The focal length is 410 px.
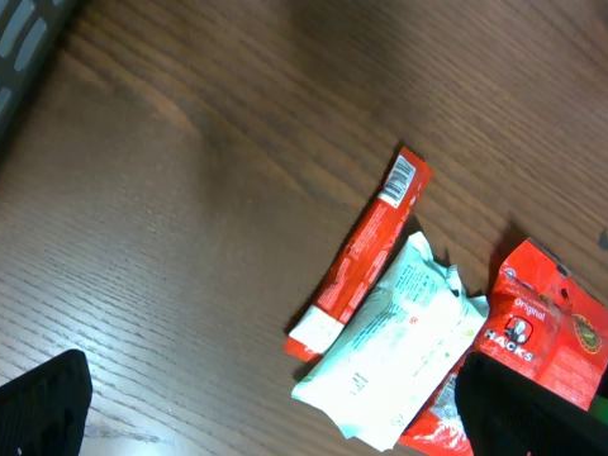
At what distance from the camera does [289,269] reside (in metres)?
0.27

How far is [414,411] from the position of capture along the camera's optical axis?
279 mm

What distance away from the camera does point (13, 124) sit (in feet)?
0.73

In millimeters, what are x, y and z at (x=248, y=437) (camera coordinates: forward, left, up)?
(267, 37, -138)

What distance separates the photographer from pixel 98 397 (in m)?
0.24

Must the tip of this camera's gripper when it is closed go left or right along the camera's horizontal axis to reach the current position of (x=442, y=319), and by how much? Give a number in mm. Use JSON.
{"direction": "right", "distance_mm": 97}

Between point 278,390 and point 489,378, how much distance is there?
0.689 feet

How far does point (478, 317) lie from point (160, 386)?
211mm

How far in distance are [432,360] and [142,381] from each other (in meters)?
0.19

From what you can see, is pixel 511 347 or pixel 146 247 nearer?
pixel 146 247

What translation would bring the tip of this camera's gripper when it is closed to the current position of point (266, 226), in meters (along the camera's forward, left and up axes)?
(0.170, 0.016, 0.035)

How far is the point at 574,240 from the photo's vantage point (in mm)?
331

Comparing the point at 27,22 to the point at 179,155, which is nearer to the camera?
the point at 27,22

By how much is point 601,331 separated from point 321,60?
10.89 inches

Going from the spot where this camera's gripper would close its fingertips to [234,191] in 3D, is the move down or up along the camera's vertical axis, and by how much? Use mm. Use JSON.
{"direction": "up", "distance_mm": 57}

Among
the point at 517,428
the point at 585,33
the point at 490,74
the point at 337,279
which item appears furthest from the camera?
the point at 585,33

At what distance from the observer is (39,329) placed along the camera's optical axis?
230 mm

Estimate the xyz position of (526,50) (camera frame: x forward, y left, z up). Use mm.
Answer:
(313, -162, 130)

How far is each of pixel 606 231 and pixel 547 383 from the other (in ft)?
0.44

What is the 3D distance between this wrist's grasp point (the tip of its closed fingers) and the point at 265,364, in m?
0.18

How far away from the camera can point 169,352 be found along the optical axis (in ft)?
0.82

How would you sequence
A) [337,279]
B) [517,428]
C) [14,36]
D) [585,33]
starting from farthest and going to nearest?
[585,33] → [337,279] → [14,36] → [517,428]

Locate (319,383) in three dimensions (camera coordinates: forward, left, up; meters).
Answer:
(0.261, -0.009, -0.098)

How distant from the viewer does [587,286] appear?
0.34 meters

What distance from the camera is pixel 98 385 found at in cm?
24.0

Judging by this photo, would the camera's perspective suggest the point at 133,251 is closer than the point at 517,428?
No

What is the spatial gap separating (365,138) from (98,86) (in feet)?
0.56
